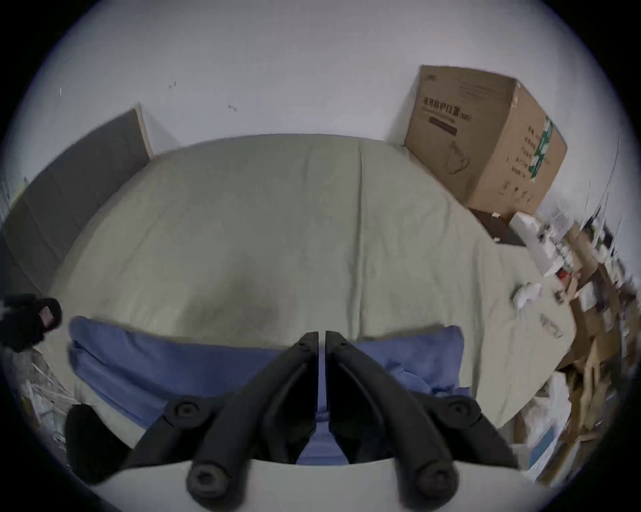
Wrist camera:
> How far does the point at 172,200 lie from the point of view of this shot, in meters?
0.411
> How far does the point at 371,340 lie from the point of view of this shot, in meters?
0.235
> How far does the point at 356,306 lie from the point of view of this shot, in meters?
0.268
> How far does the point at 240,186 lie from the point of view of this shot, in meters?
0.454
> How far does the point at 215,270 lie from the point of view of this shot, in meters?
0.286
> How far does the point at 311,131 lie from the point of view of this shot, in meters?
0.833
